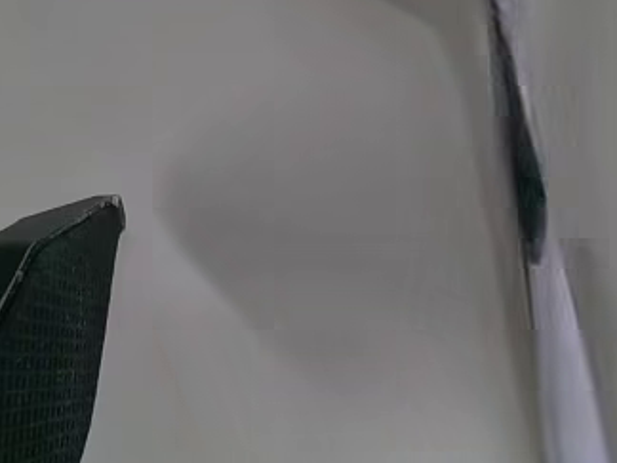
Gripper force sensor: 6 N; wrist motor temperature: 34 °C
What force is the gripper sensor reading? 6 N
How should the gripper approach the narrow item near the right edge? Move in slowly and close gently across its narrow side, checking with a clearer view first.
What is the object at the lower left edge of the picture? It looks like one of the gripper's own fingers.
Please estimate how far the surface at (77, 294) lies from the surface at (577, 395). Best guess: 3.2 inches.
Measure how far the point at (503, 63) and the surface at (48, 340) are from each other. About 3.0 inches, straight-line.
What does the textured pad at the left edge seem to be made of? Probably rubber or soft plastic
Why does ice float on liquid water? Ice is less dense than liquid water because its molecules spread out as it freezes.
